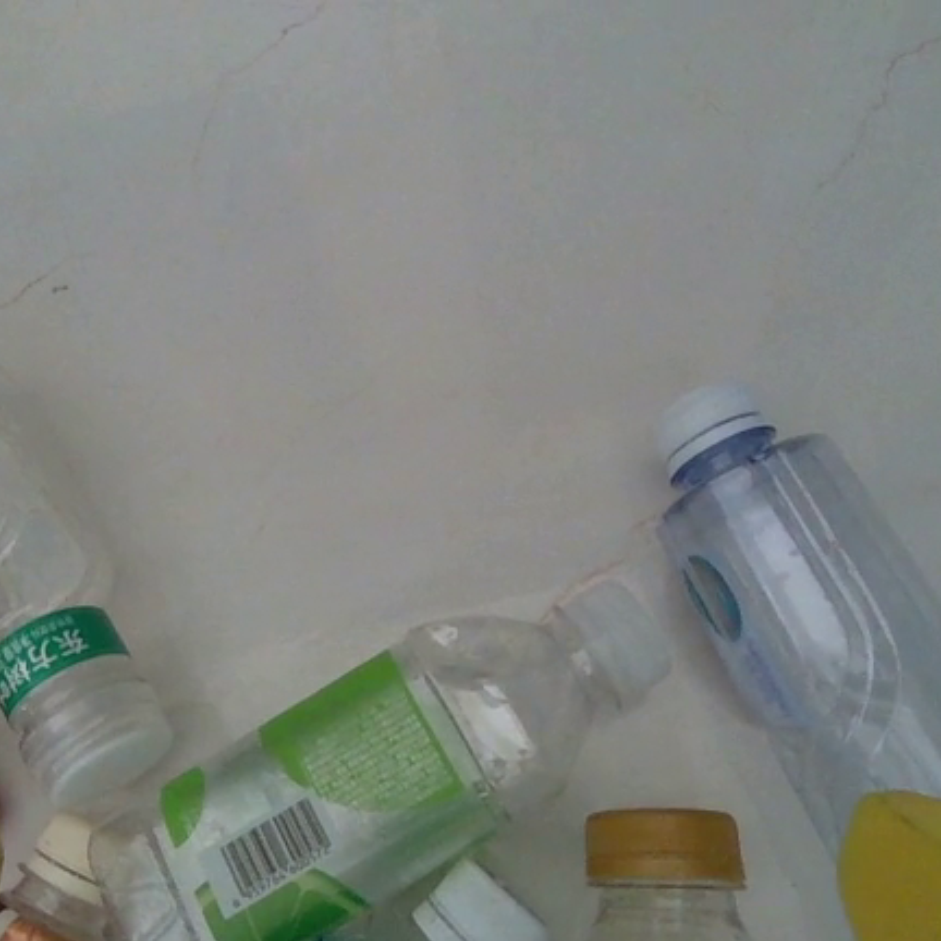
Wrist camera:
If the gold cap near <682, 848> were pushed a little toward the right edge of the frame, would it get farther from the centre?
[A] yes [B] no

A

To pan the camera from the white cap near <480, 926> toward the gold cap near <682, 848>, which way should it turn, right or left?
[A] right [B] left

A

